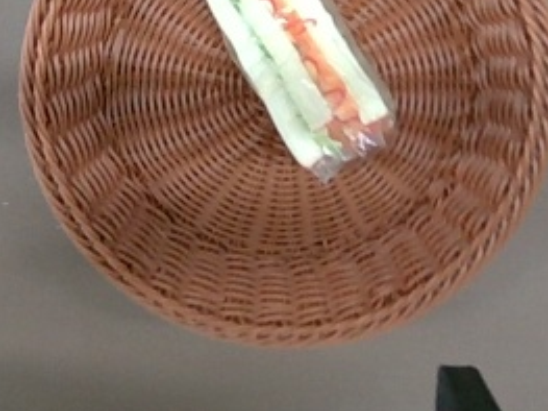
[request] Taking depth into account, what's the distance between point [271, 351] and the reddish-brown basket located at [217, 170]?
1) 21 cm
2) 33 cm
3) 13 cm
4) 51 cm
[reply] 3)
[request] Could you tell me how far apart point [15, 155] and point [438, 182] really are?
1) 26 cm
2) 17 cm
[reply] 1)
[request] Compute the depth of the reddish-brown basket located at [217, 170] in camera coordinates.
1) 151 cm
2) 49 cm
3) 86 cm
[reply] 2)
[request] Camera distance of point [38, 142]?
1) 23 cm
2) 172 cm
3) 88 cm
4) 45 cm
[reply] 4)
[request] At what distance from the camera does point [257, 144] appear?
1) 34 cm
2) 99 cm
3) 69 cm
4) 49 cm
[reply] 4)
